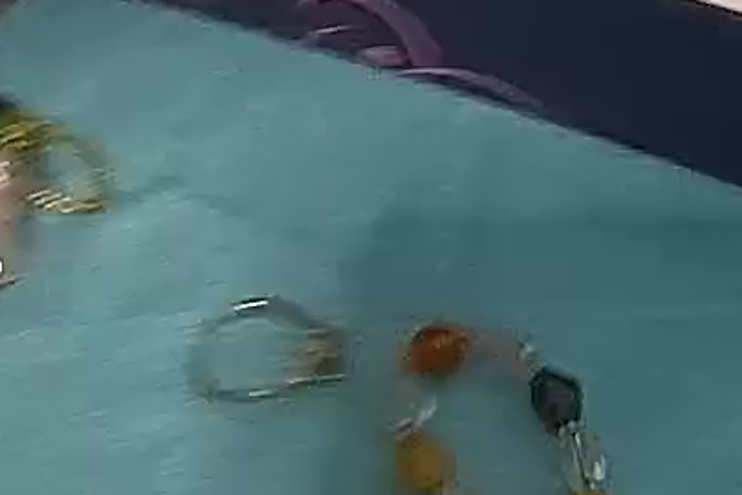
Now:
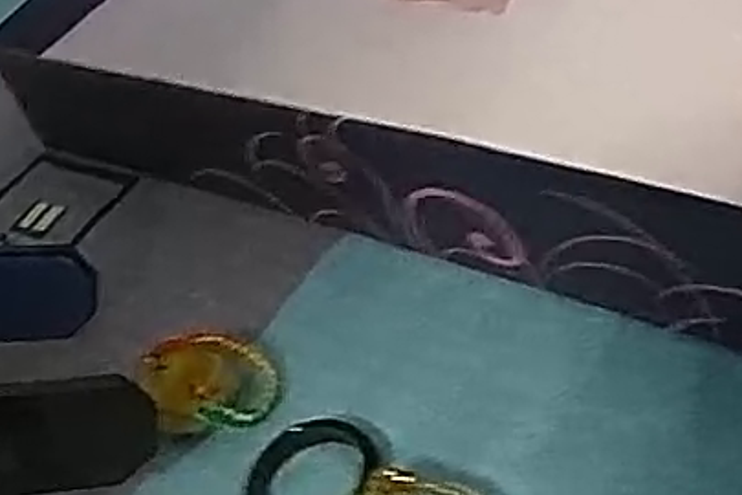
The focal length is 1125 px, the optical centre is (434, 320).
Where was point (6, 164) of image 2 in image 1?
out of view
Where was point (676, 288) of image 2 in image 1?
out of view
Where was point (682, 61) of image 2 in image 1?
out of view
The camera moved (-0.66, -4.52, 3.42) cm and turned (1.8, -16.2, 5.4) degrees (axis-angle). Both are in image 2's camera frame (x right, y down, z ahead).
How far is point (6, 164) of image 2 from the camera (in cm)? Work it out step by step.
In image 1: out of view, so can't triangulate
Depth ≈ 26.9 cm
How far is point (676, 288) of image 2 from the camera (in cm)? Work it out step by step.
In image 1: out of view, so can't triangulate
Depth ≈ 15.5 cm
